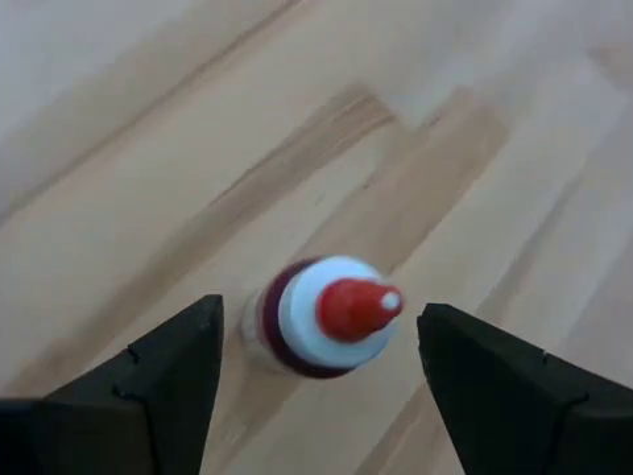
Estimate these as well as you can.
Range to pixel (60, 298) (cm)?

The depth is 17.4 cm.

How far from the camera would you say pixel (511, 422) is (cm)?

7.2 cm.

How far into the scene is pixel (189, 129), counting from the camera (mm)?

Close to 207 mm.

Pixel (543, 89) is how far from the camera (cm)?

The camera is 27.5 cm from pixel (543, 89).

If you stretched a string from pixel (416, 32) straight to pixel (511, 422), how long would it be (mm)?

It comes to 242 mm.

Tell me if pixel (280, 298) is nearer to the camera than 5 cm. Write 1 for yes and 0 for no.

0

